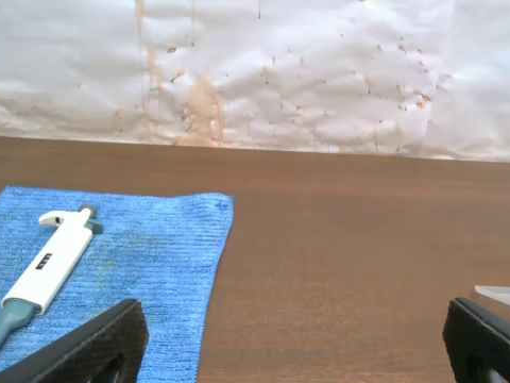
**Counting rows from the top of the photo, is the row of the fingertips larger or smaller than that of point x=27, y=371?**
The row number is smaller for the fingertips.

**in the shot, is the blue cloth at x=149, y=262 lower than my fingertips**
No.

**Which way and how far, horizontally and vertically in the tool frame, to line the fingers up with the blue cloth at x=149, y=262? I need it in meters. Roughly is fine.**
Move the gripper 0.15 meters left and 0.14 meters down.

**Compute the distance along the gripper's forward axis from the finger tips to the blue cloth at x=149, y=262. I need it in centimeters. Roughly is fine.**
Still 20 centimeters.

